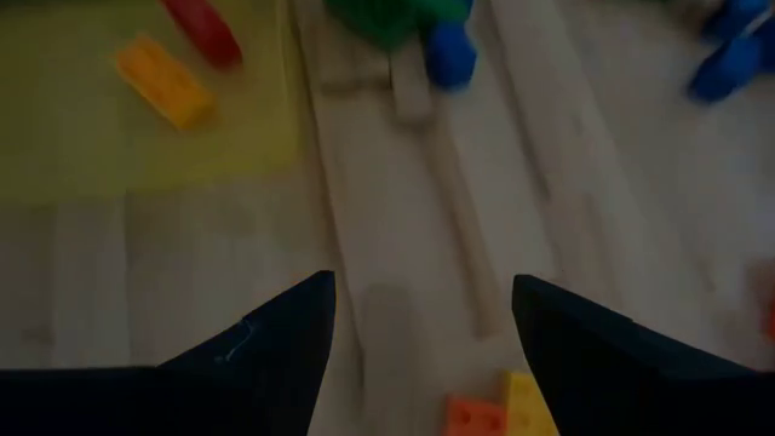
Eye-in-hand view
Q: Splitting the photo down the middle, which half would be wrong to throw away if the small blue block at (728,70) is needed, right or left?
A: right
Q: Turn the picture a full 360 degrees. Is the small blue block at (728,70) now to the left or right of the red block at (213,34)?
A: right
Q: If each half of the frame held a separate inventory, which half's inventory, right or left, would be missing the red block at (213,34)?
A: right
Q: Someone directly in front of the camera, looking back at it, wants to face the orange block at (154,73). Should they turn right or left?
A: right
